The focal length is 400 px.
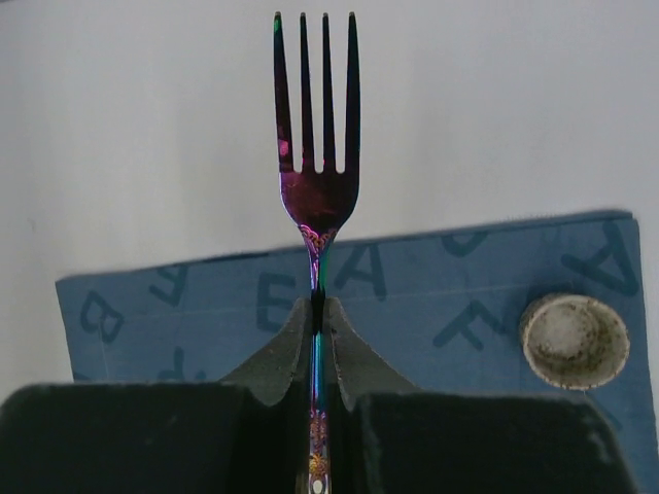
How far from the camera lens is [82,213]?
0.446 m

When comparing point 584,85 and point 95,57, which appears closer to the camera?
point 584,85

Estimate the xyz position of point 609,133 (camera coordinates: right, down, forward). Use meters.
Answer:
(0.223, -0.093, 0.318)

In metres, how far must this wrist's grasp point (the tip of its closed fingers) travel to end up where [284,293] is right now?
0.248

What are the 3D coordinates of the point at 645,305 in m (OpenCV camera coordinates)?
(0.254, 0.044, 0.321)

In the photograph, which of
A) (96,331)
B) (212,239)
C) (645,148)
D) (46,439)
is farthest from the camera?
(96,331)

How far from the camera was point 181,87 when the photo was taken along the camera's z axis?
40.5cm

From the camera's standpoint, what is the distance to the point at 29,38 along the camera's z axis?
1.465 ft

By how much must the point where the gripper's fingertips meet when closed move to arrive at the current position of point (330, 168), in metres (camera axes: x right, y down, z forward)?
(0.004, -0.049, -0.005)

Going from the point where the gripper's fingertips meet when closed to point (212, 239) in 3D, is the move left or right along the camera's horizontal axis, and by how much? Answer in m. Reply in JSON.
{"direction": "left", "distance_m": 0.115}

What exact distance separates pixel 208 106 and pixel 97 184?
6.17 inches

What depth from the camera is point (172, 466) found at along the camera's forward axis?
3.0cm

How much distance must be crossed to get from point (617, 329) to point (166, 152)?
0.431 m

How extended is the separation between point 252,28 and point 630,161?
34.9 centimetres

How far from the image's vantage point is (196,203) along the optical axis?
0.411m

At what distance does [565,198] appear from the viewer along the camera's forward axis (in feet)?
1.079

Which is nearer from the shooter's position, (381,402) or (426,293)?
(381,402)

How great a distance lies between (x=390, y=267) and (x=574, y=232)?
0.153 meters

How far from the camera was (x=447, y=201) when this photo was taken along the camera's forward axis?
0.351 m

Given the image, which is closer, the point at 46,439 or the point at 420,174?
the point at 46,439

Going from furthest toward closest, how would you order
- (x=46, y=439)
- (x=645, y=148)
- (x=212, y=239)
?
(x=212, y=239) > (x=645, y=148) > (x=46, y=439)

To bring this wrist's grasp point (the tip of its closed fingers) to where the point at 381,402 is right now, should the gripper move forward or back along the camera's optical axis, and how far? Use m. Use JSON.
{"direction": "back", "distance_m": 0.115}

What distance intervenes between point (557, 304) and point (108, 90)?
48.6 centimetres

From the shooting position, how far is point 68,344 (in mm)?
463

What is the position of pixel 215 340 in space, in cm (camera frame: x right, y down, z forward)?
(-11.7, 9.2, 41.5)

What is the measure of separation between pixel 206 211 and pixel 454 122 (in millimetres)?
251

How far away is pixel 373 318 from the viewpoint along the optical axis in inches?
14.71
